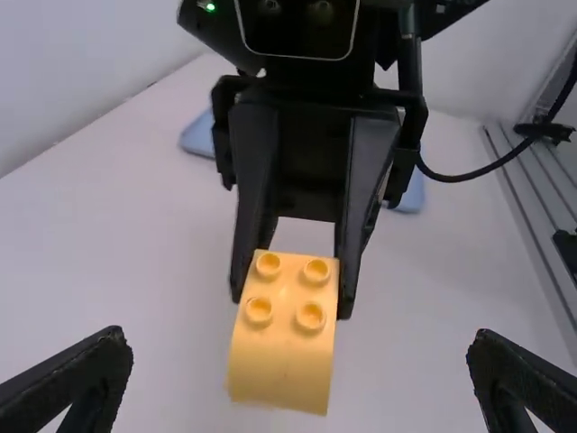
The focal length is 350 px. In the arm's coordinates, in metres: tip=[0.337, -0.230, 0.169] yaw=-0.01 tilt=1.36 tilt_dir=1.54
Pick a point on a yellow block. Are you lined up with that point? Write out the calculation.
Yellow block: pixel (284, 335)
Going straight down, the gripper lands at: (294, 366)
Error right in the image ≈ -0.003 m
Error up in the image ≈ 0.007 m
Image right, in the arm's axes = (cos(yaw), sin(yaw)) = (cos(-0.01), sin(-0.01)) = (1.000, -0.010)
Image up, in the arm's axes = (-sin(yaw), cos(yaw)) = (0.010, 1.000)
Move = error right * image right + error up * image up = -0.003 * (1.000, -0.010) + 0.007 * (0.010, 1.000) = (-0.003, 0.007) m
Goal = tip + move = (0.337, -0.230) + (-0.003, 0.007) = (0.334, -0.223) m
Length of the move = sqrt((-0.003)^2 + 0.007^2) = 0.008 m
Lined up (within 0.02 m)? 0.008 < 0.02, so yes
